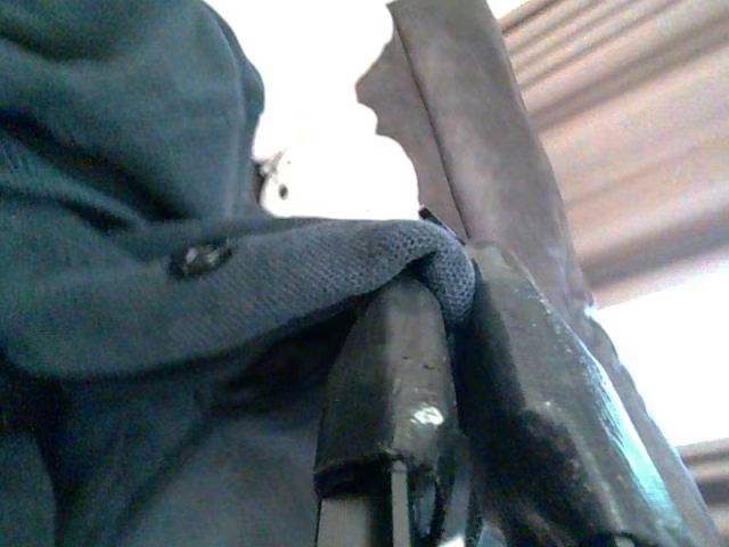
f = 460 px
- Say how far the dark knitted cloth at (284, 284) is from the spot at (354, 248). Give it in metres. Return JSON.
- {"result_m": 0.012}
- Say how far the spot at (445, 290) is from the spot at (643, 74). Give it in metres. Return JSON.
- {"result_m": 1.223}
- Say how far the spot at (392, 269) is from the spot at (695, 205). Give it in metres. Return JSON.
- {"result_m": 1.146}
- Say how far the spot at (583, 35) is from the spot at (429, 318). Give it in metres. Return JSON.
- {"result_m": 1.296}
- Which sits closer to the camera, the spot at (354, 248) or the spot at (695, 205), in this frame? Return JSON.
- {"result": "spot at (354, 248)"}
- Camera distance of the dark knitted cloth at (284, 284)? Give it in metres. Return JSON.
- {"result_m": 0.070}
- Measured from the camera, is the spot at (643, 74) farther than the spot at (445, 290)? Return JSON.
- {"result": true}
